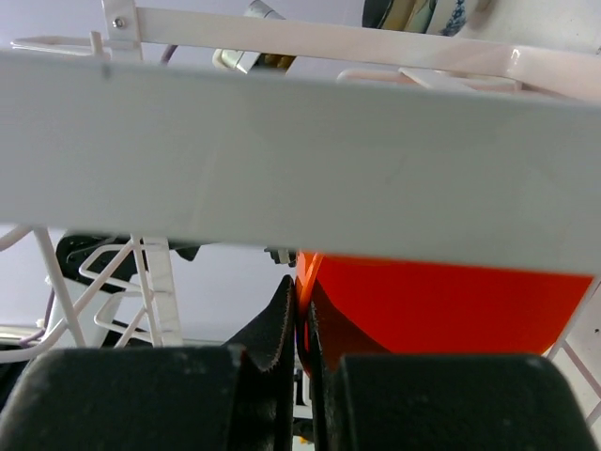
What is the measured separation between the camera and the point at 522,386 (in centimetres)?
3.2

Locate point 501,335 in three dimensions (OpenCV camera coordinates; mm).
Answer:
(85, 46, 160)

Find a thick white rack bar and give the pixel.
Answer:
(300,150)

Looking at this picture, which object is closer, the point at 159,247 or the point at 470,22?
the point at 159,247

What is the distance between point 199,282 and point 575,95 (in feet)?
2.296

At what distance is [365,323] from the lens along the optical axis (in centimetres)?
16.0

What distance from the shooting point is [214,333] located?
0.826 metres

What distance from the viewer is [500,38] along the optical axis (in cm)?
27.9

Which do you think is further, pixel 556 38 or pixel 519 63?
pixel 556 38

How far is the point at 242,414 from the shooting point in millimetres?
36

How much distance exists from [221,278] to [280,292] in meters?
0.655

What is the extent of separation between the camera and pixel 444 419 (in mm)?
30

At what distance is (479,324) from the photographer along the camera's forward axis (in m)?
0.160

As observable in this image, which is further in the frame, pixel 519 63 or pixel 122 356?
pixel 519 63

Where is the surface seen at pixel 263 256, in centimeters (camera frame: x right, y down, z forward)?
(-8.7, 4.8, 72.6)

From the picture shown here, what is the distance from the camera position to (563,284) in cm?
15.2

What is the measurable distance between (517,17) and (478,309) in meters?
0.220

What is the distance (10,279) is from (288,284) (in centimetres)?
82.9
